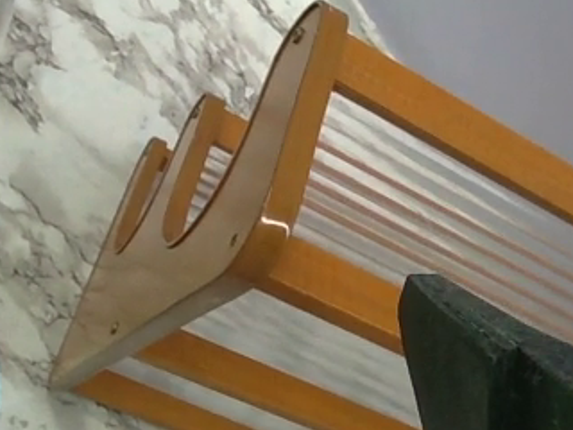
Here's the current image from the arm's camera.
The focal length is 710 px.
Prompt: Work out how far point 126,343 is from the camera's viewpoint. Measure in cm.
Response: 30.2 cm or so.

Prompt: Does point 337,273 lie farther from the camera than point 462,29? (Y/N)
Response: N.

Prompt: Tell me the distance between point 462,29 and point 267,353. Measure in cm.
Response: 34.7 cm or so.

Prompt: Point 65,131 closer than 80 cm to the lens? (Y/N)
Response: Y.

